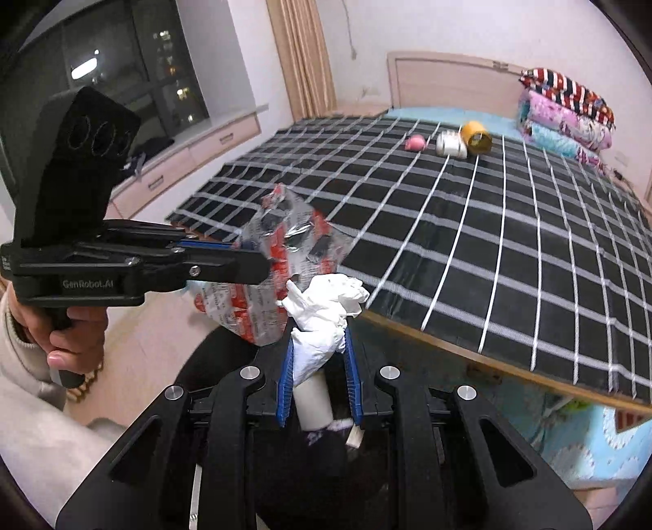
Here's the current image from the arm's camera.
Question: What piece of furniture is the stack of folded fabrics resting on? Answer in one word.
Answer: Bed

Question: In this picture, how far from the camera is the crumpled white tissue seen at [321, 313]?
Answer: 109 mm

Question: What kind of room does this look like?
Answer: A bedroom

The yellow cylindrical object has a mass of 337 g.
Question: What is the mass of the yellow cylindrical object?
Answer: The yellow cylindrical object has a mass of 337 g.

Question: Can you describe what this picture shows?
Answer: A robot-style gripper holds a crumpled white tissue in front of a bed with a black and white checked cover, while a hand grips a second black device at the left.

